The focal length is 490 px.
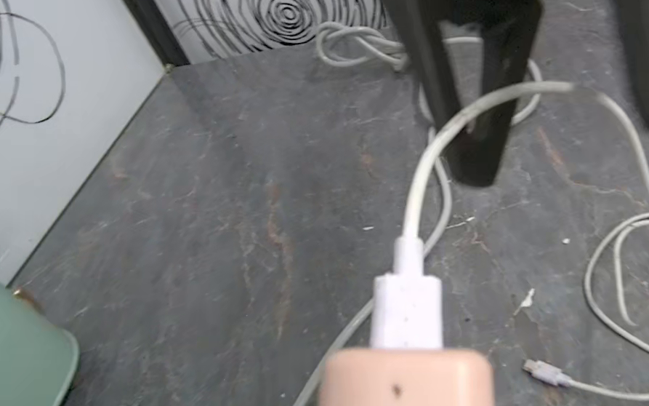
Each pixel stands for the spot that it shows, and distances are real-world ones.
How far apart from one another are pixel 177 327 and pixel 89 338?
3.44 inches

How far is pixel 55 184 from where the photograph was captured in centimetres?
65.5

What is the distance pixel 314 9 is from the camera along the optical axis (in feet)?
2.40

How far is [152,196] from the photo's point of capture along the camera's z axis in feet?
1.90

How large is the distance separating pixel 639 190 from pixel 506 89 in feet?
0.89

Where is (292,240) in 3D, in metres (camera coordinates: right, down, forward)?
(-0.026, 0.031, 0.452)

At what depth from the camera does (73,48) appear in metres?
0.69

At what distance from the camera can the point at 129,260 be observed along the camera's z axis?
0.52 meters

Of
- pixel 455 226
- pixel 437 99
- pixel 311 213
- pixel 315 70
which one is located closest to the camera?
pixel 437 99

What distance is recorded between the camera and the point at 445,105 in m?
0.14

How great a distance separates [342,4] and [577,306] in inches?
21.55

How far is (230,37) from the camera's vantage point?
0.81 metres

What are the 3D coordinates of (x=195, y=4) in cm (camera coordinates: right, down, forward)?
(-19.2, -28.7, 78.2)

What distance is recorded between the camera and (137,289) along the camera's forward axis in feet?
1.59

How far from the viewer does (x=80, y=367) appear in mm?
447

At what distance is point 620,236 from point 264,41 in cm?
61.7

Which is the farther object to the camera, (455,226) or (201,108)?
(201,108)

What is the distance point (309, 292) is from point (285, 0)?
1.585 feet

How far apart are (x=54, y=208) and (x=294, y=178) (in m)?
0.32

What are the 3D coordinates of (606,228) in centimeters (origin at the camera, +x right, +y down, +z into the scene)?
(21.0, 1.8, 33.6)

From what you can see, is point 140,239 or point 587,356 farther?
point 140,239

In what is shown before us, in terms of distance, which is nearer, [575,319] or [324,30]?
[575,319]

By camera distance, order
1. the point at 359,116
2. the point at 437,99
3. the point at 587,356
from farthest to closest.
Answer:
the point at 359,116 → the point at 587,356 → the point at 437,99
